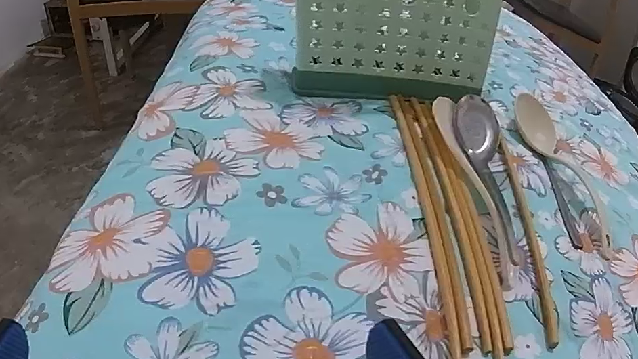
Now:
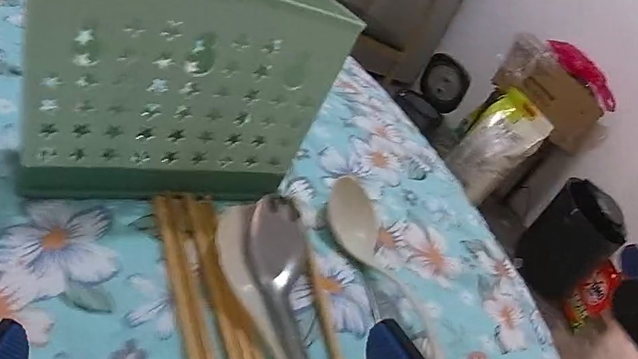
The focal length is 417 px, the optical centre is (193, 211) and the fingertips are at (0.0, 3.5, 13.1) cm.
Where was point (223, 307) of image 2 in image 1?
[439, 156]
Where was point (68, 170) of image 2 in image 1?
[330, 74]
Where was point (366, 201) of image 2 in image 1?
[547, 119]
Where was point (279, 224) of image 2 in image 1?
[477, 113]
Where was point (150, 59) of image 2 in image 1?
out of view
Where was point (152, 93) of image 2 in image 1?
[381, 18]
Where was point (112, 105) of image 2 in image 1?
[356, 26]
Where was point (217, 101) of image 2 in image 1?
[424, 25]
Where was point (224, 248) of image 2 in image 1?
[440, 124]
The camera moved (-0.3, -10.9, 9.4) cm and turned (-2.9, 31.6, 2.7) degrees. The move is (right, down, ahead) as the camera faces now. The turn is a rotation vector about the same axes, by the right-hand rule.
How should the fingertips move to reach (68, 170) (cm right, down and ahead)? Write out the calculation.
In image 1: (330, 74)
Lens distortion: too large to triangulate
Estimated depth: about 23.6 cm
Right of the camera: about -7.3 cm
Down from the camera: about -2.4 cm
From the fingertips = (right, down, depth) - fingertips = (-7.3, -2.4, 23.6) - (0.0, 3.5, 13.1) = (-7.3, -5.9, 10.5) cm
If I closed now, would that point be between the fingertips? no
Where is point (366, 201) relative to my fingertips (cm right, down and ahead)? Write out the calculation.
In image 1: (547, 119)
Lens distortion: too large to triangulate
Estimated depth: about 30.2 cm
Right of the camera: about 13.3 cm
Down from the camera: about -0.8 cm
From the fingertips = (right, down, depth) - fingertips = (13.3, -0.8, 30.2) - (0.0, 3.5, 13.1) = (13.3, -4.3, 17.1) cm
If I closed now, would that point be between the fingertips? no
